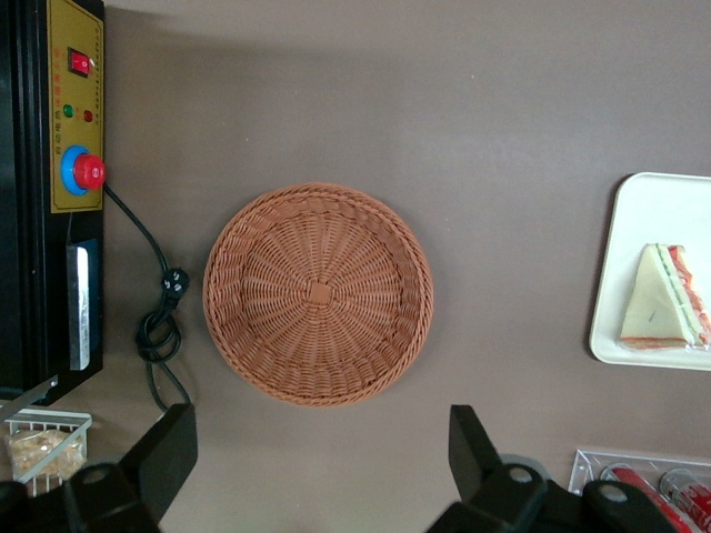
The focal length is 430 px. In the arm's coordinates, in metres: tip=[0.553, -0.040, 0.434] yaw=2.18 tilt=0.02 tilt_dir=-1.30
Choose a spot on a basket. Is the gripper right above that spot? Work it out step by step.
Basket: pixel (317, 291)
Spot straight below the gripper: (354, 262)
Gap right in the picture ≈ -0.051 m
Gap up in the picture ≈ -0.040 m
Picture right, in the arm's axes = (cos(yaw), sin(yaw)) = (cos(2.18), sin(2.18)) = (-0.572, 0.820)
Picture up, in the arm's axes = (-sin(yaw), cos(yaw)) = (-0.820, -0.572)
Move = gap right × picture right + gap up × picture up = -0.051 × (-0.572, 0.820) + (-0.040) × (-0.820, -0.572) = (0.062, -0.019) m
Goal = tip + move = (0.553, -0.040) + (0.062, -0.019) = (0.615, -0.059) m
Distance to move = √(0.062² + (-0.019)²) = 0.065 m
Lined up (within 0.02 m)? 0.065 ≥ 0.02, so no
